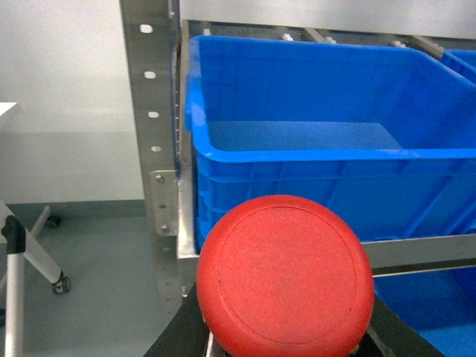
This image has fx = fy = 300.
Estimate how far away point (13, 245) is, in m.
0.835
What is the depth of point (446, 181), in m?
0.352
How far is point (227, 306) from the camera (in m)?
0.060
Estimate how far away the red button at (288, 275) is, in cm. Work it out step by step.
True size ≈ 3.7 cm
Edges: (197, 275), (372, 275)
Size in the image = 372 − 197 = 175 px
Depth = focal length × true size ÷ size in the image = 300 × 3.7 ÷ 175 = 6.3 cm
